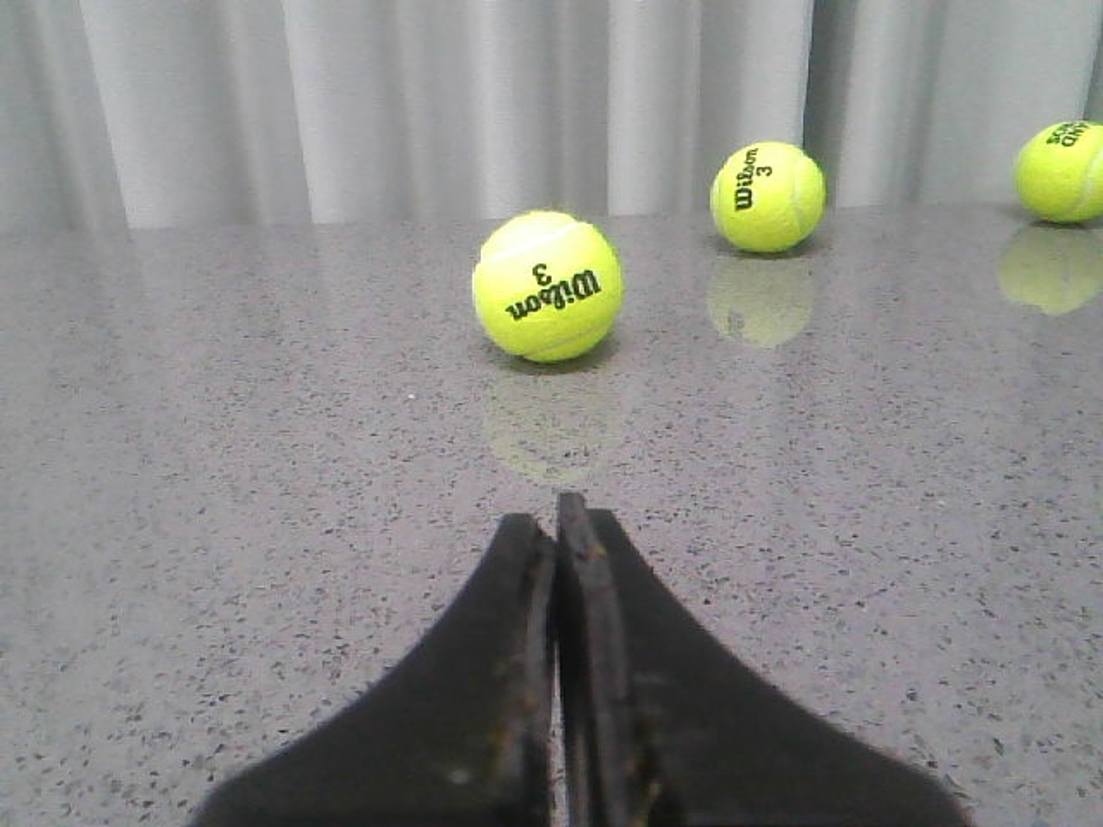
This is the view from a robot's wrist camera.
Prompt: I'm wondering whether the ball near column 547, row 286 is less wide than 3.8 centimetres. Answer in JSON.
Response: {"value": false}

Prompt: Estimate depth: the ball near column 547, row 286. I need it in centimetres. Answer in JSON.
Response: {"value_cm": 35.8}

